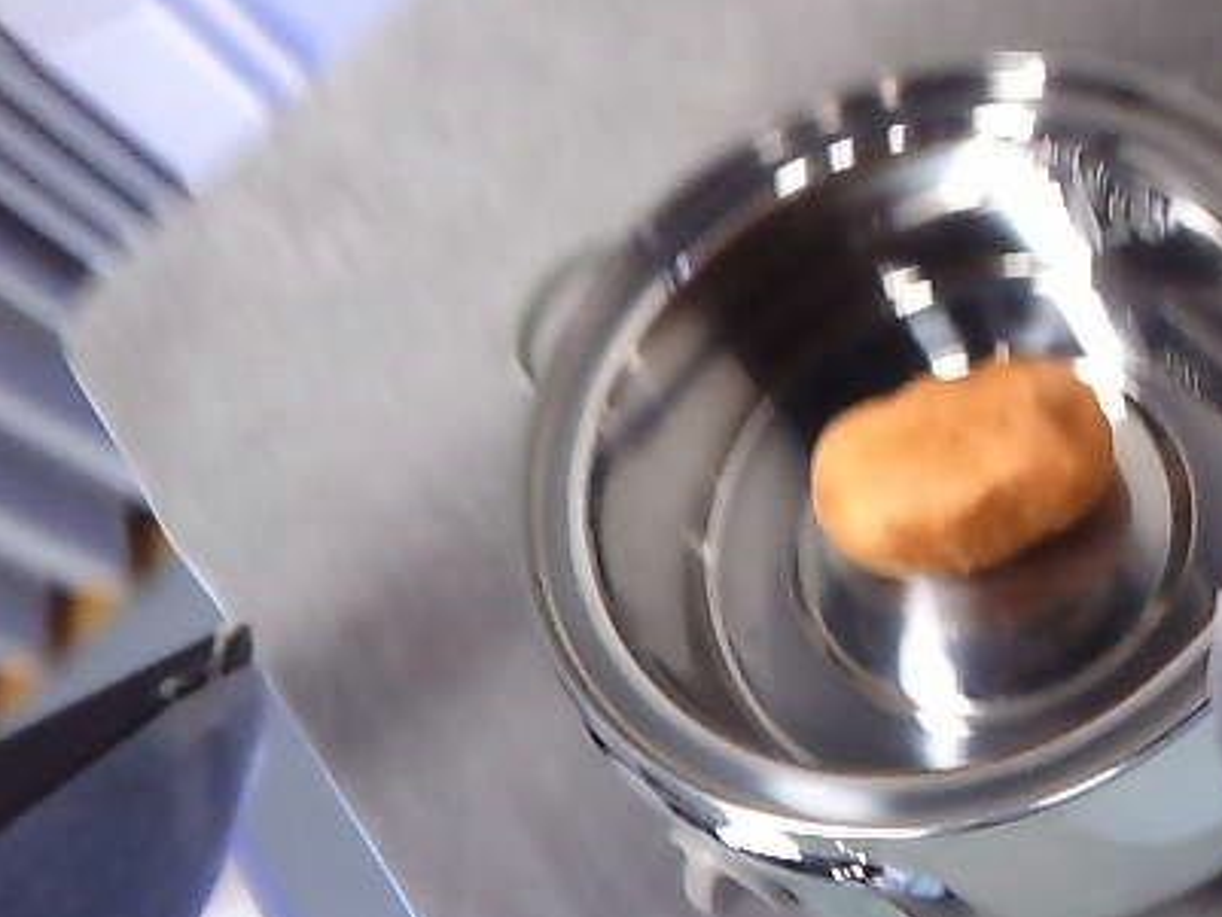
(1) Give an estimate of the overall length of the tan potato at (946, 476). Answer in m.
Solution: 0.087 metres
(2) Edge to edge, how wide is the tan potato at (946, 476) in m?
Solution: 0.059 metres
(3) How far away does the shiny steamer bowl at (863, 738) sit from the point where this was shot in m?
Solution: 0.439 metres
